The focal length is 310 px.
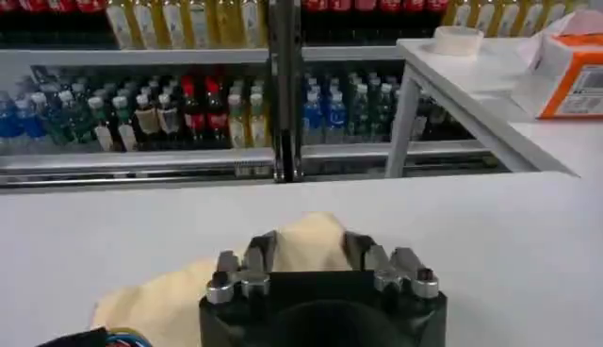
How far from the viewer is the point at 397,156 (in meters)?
0.857

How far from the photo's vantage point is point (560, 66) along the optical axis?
15.09 inches

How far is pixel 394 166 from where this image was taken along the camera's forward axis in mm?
875

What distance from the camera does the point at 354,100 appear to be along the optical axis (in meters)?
1.013
